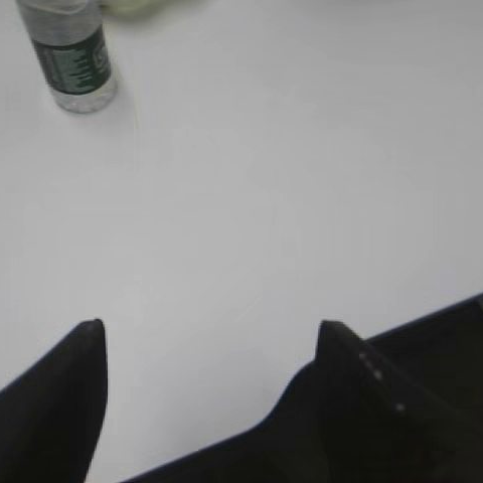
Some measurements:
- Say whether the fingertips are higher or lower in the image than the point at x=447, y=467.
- Higher.
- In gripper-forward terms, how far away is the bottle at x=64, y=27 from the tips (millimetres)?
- 292 mm.
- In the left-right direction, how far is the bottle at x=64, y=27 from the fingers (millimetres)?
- Left 102 mm.
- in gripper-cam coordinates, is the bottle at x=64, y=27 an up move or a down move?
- Up.
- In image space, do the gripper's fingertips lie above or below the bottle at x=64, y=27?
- Below.
